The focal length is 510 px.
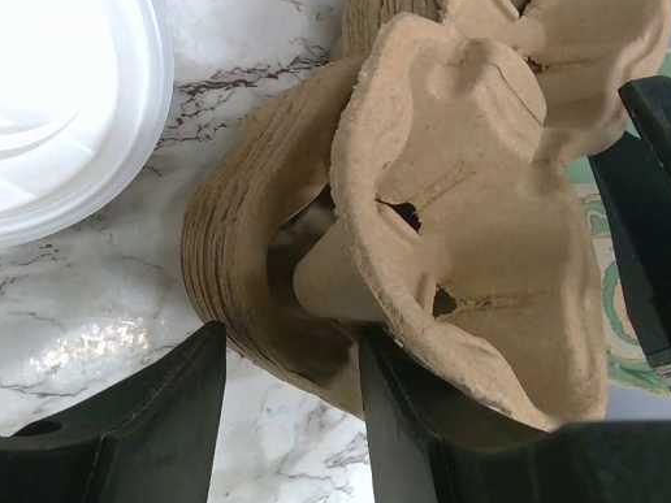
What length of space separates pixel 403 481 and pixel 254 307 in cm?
8.0

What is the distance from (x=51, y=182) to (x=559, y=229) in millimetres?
145

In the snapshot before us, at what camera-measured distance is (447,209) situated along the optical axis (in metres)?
0.163

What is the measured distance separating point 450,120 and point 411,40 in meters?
0.024

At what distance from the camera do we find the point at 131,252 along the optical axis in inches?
7.58

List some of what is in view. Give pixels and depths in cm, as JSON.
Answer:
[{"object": "raised carrier", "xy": [466, 148], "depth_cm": 14.9}]

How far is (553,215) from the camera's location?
162 millimetres

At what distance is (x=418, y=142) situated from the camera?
0.148 meters

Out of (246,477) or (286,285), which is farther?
(246,477)

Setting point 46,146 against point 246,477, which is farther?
point 246,477

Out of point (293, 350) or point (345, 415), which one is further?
point (345, 415)

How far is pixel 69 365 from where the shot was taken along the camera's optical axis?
0.182m

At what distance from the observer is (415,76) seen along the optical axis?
0.450 ft

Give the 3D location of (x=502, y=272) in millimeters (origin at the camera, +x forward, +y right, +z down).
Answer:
(169, 55, 7)

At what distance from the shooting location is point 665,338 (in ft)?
0.569

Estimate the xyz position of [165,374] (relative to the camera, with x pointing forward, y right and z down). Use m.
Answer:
(0.100, -0.034, 0.025)

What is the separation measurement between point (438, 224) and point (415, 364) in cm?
6.8

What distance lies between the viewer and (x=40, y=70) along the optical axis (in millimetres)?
119
